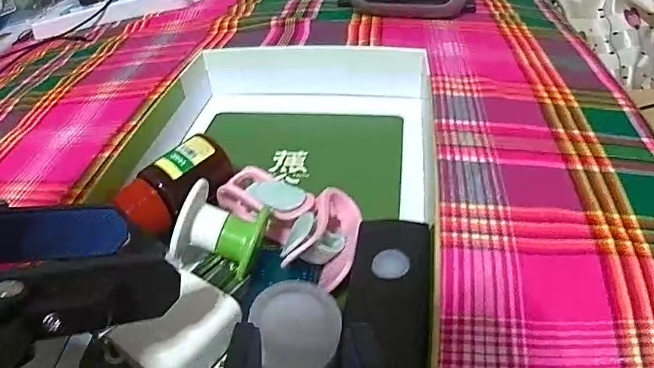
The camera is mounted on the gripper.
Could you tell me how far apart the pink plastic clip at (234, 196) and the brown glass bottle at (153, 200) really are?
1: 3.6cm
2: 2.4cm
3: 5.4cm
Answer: 1
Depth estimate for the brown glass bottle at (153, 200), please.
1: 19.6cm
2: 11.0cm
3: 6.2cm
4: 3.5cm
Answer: 1
